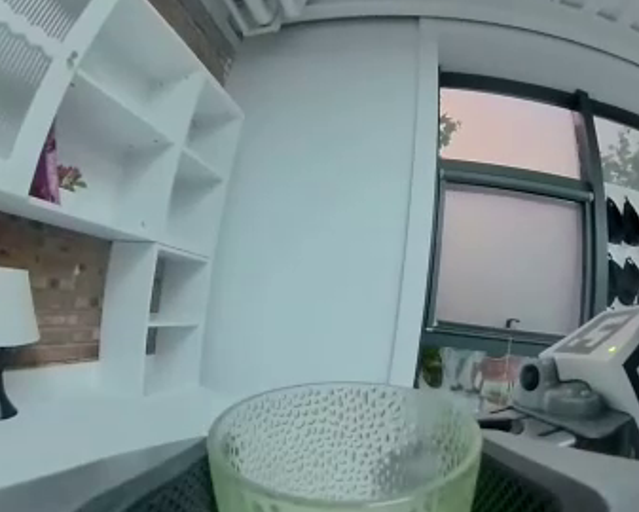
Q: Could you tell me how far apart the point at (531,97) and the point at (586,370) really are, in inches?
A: 77.3 in
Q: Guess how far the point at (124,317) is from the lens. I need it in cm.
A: 80.7 cm
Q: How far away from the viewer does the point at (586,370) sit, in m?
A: 0.126 m
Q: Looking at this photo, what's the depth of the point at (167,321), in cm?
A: 89.2 cm
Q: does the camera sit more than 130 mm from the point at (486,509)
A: No
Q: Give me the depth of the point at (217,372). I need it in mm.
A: 1126 mm
